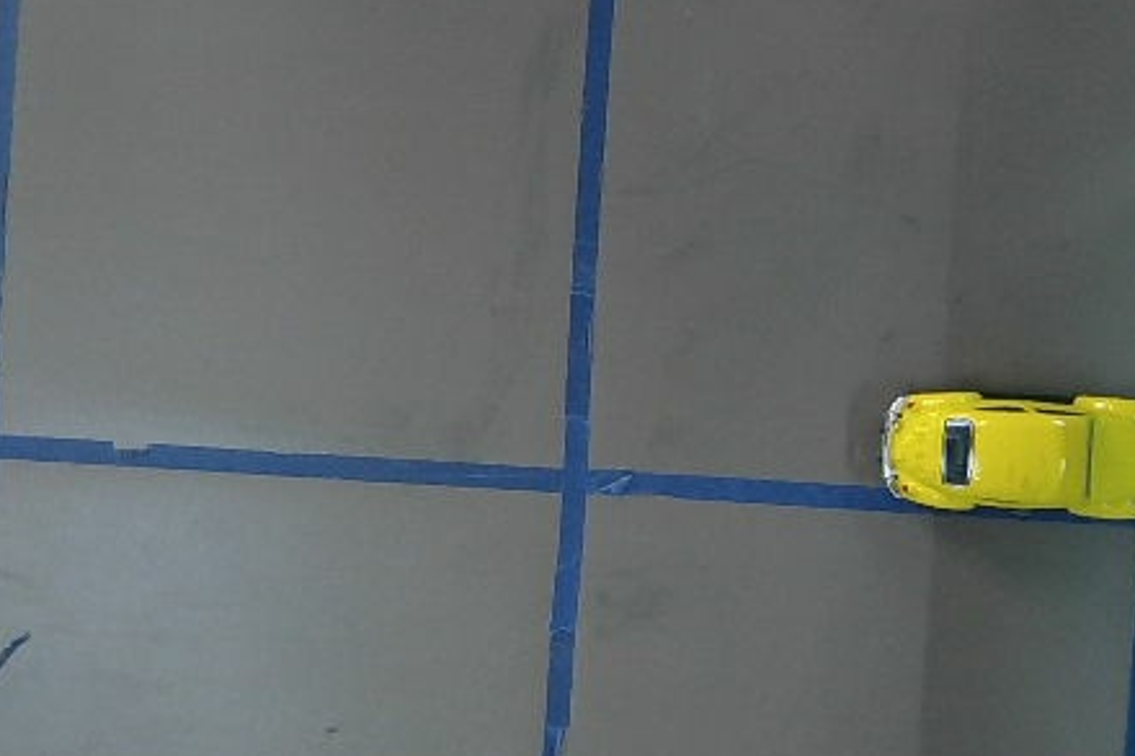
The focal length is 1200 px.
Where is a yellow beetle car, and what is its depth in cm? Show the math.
Pixel: (960, 450)
Opposite edges: (1022, 510), (1025, 399)
Apparent size = sqrt((1025 - 1022)**2 + (510 - 399)**2) = 111 px
Real size ~ 4.3 cm
Distance = focal length * real size / apparent size = 1200 * 4.3 / 111 = 46.5 cm
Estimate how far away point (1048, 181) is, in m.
0.49
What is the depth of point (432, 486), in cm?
49.2
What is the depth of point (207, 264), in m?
0.49
